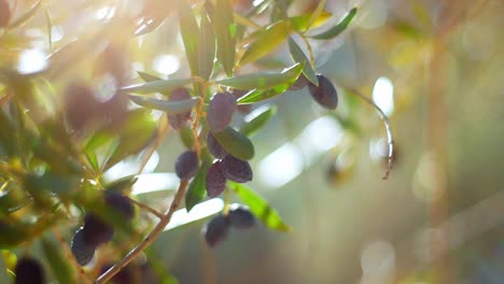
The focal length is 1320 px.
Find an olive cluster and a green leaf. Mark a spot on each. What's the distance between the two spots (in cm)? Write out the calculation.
Olive cluster: at (99, 228), depth ≈ 67.8 cm
Green leaf: at (264, 79), depth ≈ 65.0 cm
Gap across the image ≈ 11.3 cm
Depth gap = 67.8 - 65.0 = 2.8 cm
Total distance = √(gap across the image² + depth gap²) = √(11.3² + 2.8²) = 11.6 cm
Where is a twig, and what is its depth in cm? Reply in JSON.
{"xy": [386, 125], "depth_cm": 73.5}
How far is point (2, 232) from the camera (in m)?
0.607
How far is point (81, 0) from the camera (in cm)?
76.9
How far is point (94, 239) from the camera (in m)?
0.682
